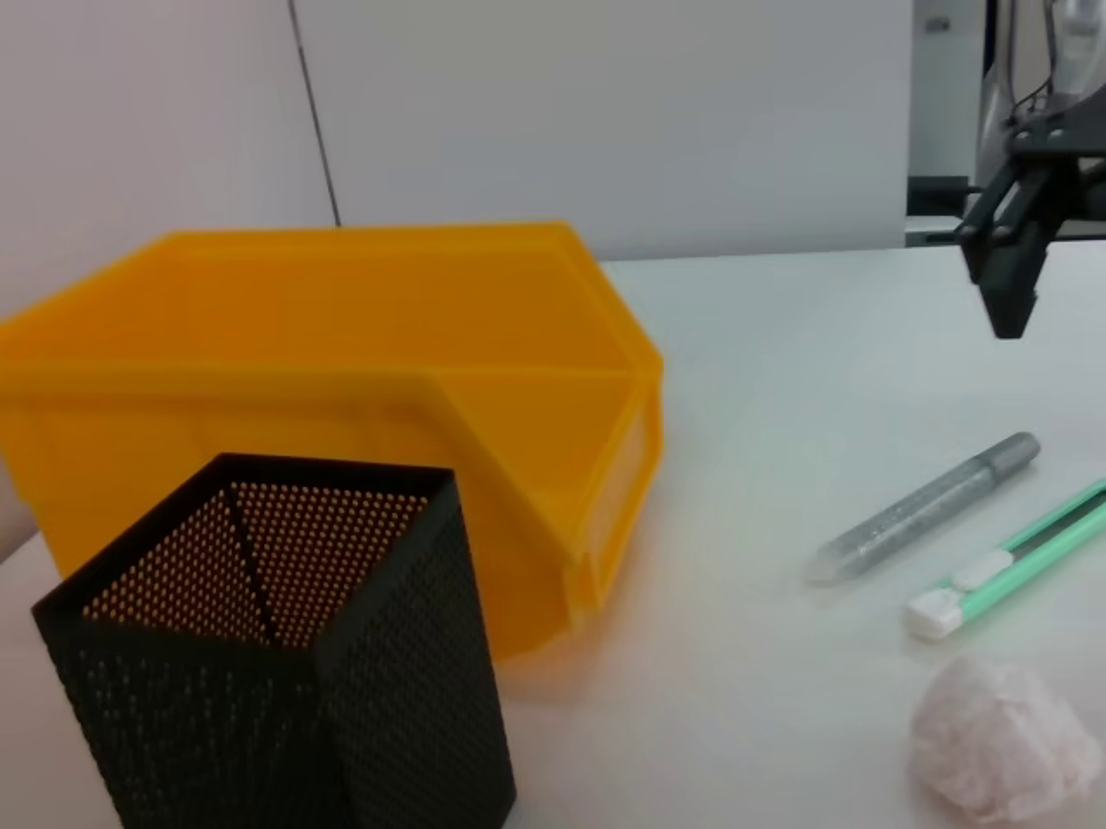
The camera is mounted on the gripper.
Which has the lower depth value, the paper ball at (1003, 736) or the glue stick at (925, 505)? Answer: paper ball
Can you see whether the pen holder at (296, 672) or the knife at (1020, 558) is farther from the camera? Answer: knife
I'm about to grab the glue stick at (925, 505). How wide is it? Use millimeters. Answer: 16
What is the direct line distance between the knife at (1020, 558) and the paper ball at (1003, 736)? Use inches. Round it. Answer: 4
